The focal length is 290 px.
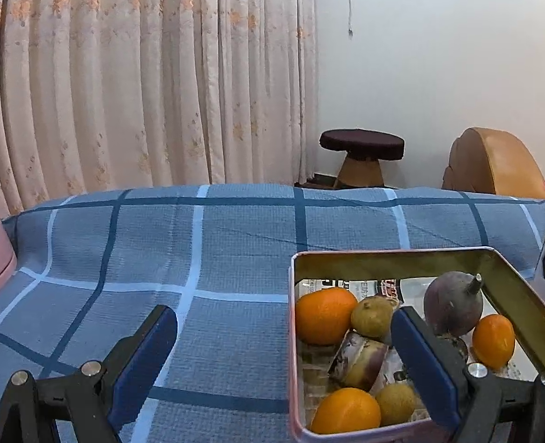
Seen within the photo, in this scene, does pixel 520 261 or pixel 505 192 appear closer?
pixel 520 261

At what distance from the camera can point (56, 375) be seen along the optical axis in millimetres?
151

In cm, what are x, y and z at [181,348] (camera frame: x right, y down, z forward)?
(-6.8, 9.4, 19.2)

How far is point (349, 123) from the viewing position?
7.776 ft

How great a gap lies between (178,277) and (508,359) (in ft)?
0.957

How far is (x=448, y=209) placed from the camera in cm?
28.0

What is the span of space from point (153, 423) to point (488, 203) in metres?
0.402

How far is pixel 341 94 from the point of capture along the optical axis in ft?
7.499

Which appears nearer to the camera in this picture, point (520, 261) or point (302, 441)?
point (302, 441)

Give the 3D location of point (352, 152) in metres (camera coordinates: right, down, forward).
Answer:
(0.565, -0.493, 1.938)

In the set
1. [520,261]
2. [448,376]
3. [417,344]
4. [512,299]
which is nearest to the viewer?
[448,376]

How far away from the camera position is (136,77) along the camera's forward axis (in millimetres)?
963

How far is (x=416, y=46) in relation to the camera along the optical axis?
179.0 centimetres

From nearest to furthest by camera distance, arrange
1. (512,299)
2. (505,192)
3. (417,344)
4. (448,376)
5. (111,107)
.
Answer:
1. (448,376)
2. (417,344)
3. (512,299)
4. (505,192)
5. (111,107)

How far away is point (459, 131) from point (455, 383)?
98.83 inches

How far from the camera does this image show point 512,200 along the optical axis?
0.954 feet

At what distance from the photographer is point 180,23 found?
3.326 ft

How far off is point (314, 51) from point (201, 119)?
4.423ft

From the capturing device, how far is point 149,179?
46.18 inches

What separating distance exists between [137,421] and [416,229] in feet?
0.978

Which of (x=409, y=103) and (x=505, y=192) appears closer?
(x=505, y=192)

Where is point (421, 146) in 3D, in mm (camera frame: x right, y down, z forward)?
(1259, -648, 2143)

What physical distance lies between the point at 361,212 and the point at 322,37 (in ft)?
8.028
